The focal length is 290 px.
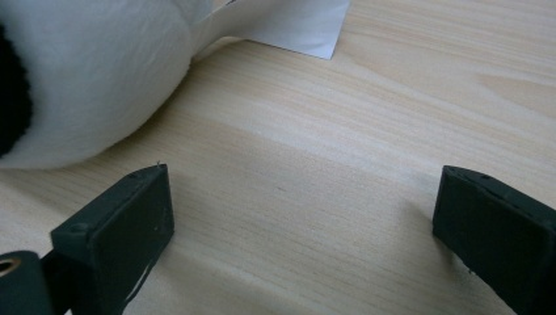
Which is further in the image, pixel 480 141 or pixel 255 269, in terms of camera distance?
pixel 480 141

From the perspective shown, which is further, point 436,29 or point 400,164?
point 436,29

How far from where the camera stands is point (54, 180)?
107 millimetres

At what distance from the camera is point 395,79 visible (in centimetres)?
12.9

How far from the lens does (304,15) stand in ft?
0.447

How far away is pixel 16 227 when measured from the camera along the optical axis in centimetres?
9.9

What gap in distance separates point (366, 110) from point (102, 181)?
109 millimetres

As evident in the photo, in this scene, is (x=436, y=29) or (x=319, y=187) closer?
(x=319, y=187)

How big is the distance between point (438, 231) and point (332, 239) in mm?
35

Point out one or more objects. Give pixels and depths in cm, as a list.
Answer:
- white fabric tag [295, 25]: 13.7 cm

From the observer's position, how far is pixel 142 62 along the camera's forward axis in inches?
3.22

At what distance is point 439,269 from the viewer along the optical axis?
0.301ft

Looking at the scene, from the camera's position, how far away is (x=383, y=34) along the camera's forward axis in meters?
0.143

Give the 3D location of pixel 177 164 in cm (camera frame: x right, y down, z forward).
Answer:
(-3.9, 0.3, 11.0)

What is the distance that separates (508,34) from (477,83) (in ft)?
0.131

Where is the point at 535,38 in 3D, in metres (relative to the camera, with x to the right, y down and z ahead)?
(0.127, -0.058, 0.140)

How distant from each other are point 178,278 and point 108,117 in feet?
0.180

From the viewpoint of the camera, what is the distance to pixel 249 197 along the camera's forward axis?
0.104 metres
